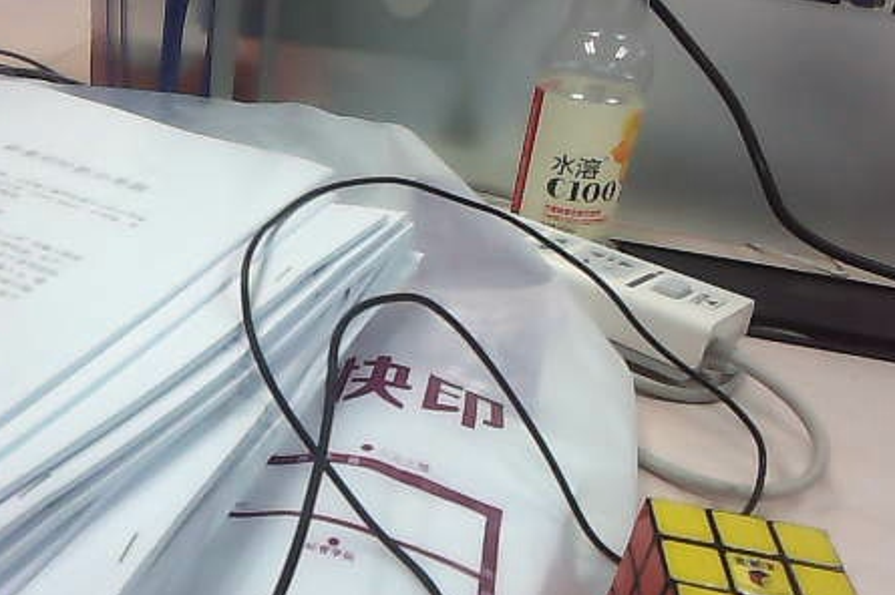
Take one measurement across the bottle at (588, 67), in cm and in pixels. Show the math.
Real size ≈ 5.6 cm
Edge pixels: (551, 58), (646, 82)
Size in the image = √((646 - 551)² + (82 - 58)²) = 98 px
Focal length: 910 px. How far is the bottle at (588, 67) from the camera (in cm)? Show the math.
Distance from the camera = focal length × real size / size in the image = 910 × 5.6 / 98 = 52.0 cm
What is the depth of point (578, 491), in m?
0.35
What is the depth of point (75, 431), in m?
0.24
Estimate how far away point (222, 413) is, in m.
0.28
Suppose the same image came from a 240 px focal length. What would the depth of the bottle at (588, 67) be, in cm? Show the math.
Distance from the camera = focal length × real size / size in the image = 240 × 5.6 / 98 = 13.7 cm
